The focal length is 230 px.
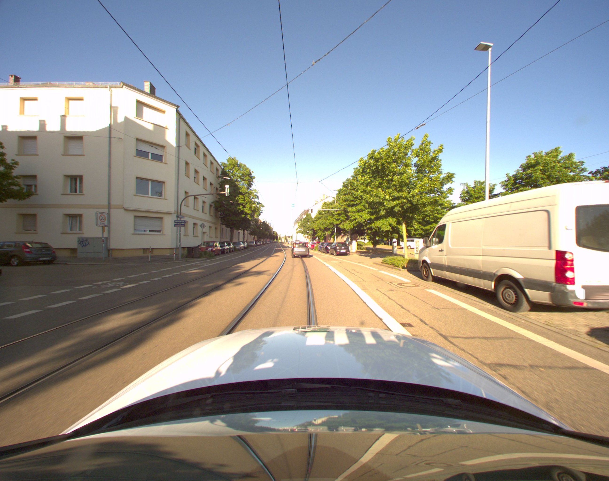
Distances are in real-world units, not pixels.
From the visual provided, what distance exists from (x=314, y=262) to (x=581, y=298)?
1275 centimetres

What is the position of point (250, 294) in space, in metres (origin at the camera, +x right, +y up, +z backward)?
(-1.66, -1.55, -6.51)

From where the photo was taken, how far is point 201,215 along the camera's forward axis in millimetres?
28987

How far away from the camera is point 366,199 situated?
43.3 ft

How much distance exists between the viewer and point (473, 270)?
6.11m

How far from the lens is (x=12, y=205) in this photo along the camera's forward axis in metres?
18.6

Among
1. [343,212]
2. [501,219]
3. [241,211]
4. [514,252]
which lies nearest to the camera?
[514,252]

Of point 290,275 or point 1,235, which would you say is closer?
point 290,275

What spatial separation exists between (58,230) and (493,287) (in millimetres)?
28164

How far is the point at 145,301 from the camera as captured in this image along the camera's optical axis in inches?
223

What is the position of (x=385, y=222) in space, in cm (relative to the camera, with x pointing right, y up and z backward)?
(819, 176, -2440)

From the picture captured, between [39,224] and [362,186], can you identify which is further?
[39,224]

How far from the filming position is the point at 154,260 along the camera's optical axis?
16.3 meters

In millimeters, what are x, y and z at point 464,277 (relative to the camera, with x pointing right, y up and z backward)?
(4445, -1071, -6518)

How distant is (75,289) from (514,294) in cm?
1174

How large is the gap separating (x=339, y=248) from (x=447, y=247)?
17.2 m

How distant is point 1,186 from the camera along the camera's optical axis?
53.5 feet

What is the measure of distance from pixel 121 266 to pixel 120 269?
1.86m

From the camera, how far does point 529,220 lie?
4.61m

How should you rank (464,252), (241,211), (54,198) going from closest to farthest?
(464,252) → (54,198) → (241,211)

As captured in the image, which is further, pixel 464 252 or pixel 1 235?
pixel 1 235

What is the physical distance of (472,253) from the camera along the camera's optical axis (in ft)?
20.2

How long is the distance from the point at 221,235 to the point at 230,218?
9253 mm
